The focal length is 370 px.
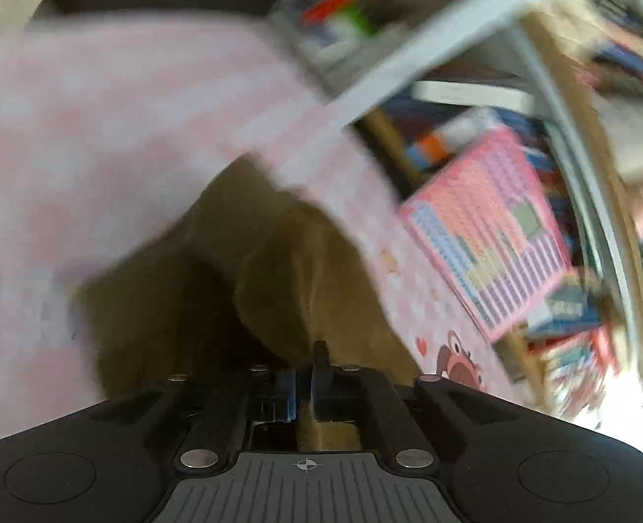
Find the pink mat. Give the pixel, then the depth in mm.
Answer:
(61, 144), 161 mm

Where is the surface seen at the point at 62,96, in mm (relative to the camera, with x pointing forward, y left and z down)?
(170, 161, -104)

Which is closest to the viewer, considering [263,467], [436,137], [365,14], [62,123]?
[263,467]

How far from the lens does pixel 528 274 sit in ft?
1.779

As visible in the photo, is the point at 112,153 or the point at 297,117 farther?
the point at 297,117

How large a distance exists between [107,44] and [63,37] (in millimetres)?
40

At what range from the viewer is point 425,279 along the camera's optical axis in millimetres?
471

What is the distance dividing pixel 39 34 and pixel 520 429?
32.9 cm

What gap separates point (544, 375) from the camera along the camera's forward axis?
2.415 ft

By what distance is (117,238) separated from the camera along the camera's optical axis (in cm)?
17.2

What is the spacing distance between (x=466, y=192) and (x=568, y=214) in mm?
223

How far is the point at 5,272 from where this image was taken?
0.117 metres

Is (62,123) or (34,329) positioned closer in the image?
(34,329)

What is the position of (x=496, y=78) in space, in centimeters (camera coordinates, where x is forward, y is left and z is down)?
(42.3, -24.5, -25.3)

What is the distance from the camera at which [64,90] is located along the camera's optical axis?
0.172 meters

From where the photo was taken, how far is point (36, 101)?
154mm

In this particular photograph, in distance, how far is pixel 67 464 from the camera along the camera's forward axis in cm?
4.8

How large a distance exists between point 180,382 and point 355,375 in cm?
4.9

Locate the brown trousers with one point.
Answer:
[287, 277]
